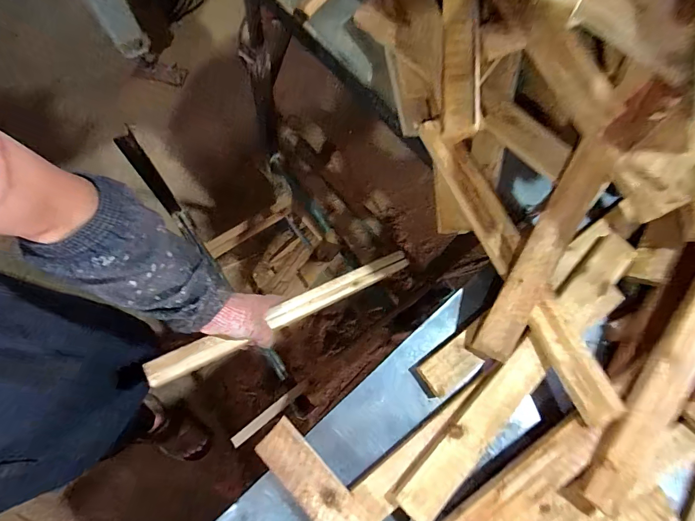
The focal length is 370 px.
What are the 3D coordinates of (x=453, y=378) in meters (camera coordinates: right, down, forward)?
(0.145, 0.161, 0.505)

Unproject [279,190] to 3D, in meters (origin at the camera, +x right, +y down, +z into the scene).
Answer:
(-0.188, -0.195, 1.029)

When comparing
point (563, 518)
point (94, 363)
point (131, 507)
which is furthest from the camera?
point (131, 507)

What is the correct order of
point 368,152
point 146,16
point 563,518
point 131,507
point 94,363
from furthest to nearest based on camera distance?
point 146,16
point 368,152
point 131,507
point 94,363
point 563,518

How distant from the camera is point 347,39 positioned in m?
0.71

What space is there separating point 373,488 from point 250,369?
2.463ft

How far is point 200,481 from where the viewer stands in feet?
3.32

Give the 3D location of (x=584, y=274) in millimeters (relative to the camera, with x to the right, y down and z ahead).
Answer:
(354, 21, 551)

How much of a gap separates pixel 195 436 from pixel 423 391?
0.82 meters

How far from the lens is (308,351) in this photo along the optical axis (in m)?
1.19

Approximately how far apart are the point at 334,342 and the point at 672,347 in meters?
0.86

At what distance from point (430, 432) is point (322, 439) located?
0.14 meters

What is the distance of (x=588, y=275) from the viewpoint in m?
0.55

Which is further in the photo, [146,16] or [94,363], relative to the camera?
[146,16]

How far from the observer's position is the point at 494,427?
1.558 feet

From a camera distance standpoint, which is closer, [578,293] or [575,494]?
[575,494]

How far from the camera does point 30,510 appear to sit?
99.3 centimetres

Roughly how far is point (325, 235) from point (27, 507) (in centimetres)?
110.1

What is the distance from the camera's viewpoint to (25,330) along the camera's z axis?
0.49 meters

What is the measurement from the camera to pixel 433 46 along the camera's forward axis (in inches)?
23.51

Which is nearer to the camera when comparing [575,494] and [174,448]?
[575,494]

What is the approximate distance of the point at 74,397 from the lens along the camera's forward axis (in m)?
0.58

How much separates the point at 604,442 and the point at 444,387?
0.20 m
